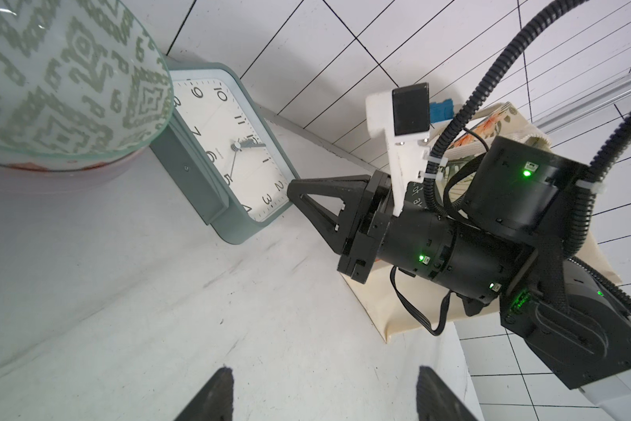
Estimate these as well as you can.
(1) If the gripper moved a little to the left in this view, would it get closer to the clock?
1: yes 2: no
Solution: 1
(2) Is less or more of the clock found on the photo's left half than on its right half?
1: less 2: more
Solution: 2
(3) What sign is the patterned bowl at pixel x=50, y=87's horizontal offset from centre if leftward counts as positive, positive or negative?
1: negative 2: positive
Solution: 2
